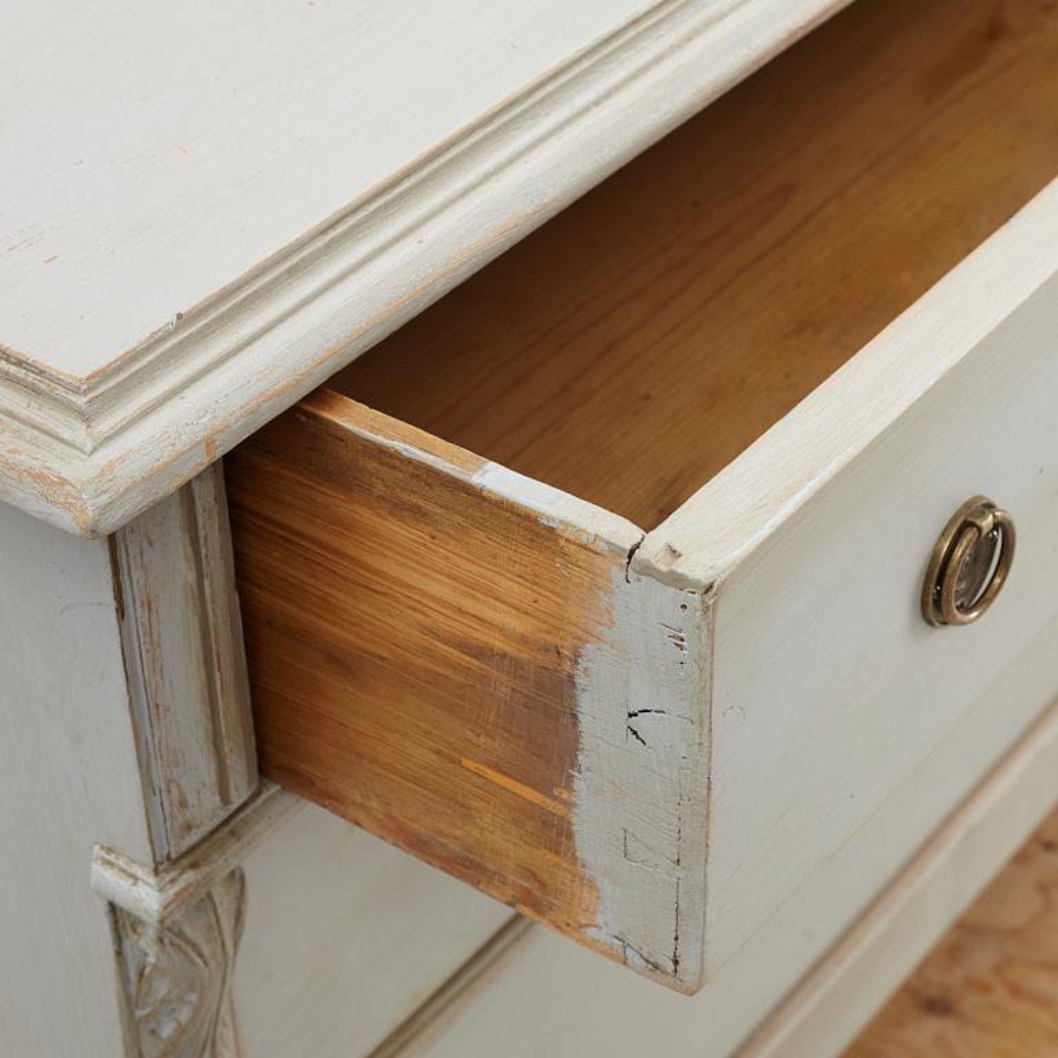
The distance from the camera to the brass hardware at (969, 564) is forty-three inches.
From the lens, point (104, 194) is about thirty-eight inches away.
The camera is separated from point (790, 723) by thirty-nine inches.
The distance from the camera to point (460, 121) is thirty-nine inches.
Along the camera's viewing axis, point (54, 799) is forty-three inches out.
